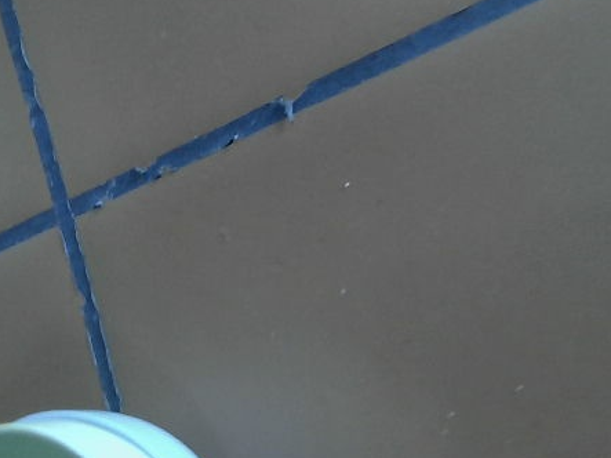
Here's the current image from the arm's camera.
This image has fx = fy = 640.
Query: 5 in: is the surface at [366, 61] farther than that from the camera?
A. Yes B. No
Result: A
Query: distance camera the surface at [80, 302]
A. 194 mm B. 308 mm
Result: B
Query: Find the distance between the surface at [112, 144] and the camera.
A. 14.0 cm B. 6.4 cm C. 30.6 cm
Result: C
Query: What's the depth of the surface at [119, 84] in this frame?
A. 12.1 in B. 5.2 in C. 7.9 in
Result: A
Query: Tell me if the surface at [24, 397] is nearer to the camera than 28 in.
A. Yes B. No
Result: A
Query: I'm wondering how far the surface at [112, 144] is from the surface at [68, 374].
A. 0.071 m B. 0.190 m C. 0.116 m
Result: C
